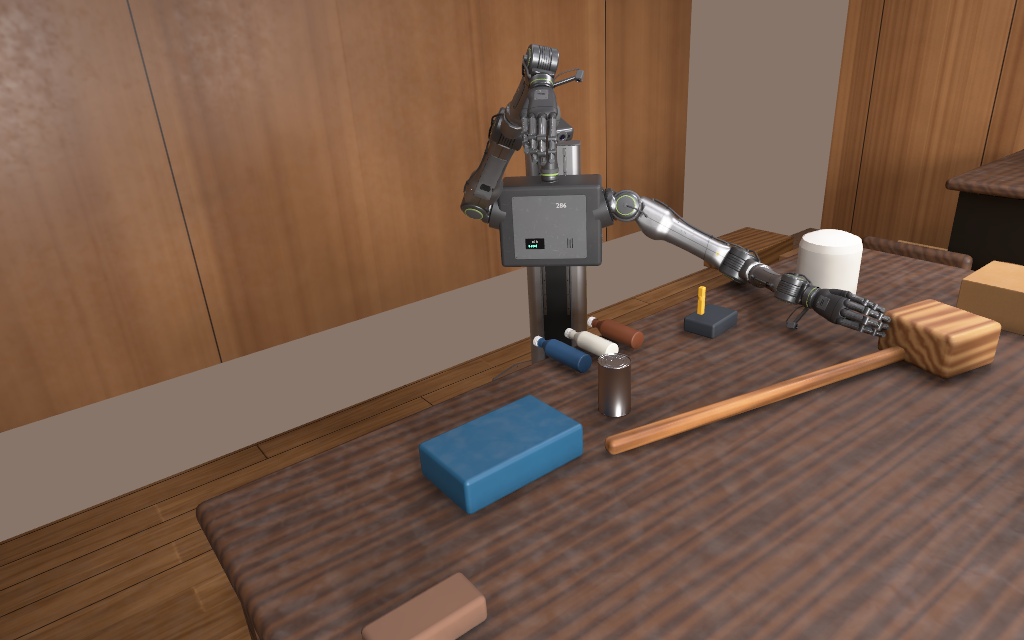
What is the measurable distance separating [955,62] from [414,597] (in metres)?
4.043

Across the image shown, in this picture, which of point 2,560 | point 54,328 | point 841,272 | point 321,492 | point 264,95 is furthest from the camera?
point 264,95

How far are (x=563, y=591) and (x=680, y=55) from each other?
505.2 cm

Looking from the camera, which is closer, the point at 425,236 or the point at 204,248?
the point at 204,248

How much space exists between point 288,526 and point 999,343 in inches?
71.60

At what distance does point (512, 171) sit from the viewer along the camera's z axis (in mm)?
4625

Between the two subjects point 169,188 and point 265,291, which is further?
point 265,291

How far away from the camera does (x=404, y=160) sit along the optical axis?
4104 mm

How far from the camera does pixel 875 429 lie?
146.5 centimetres

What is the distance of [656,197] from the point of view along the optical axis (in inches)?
220.80

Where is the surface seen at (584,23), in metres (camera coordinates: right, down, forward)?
(0.498, -2.035, 4.641)

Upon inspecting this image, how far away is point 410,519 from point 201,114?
2836 mm

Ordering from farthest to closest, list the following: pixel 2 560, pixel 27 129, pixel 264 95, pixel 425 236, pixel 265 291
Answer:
pixel 425 236
pixel 265 291
pixel 264 95
pixel 27 129
pixel 2 560

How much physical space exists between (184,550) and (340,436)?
2.594 ft

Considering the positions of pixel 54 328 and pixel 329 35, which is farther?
pixel 329 35

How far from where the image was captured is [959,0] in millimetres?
3534

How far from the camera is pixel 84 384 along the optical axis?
3.378 meters

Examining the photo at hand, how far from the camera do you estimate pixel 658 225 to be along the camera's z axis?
2.289 meters

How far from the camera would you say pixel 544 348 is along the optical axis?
185.7 centimetres

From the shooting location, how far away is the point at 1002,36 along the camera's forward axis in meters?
3.434

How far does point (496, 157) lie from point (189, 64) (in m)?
2.036

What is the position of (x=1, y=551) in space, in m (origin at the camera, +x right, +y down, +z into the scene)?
(-1.843, 0.836, 2.442)

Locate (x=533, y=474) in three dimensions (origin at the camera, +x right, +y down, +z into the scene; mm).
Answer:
(43, 310, 1357)
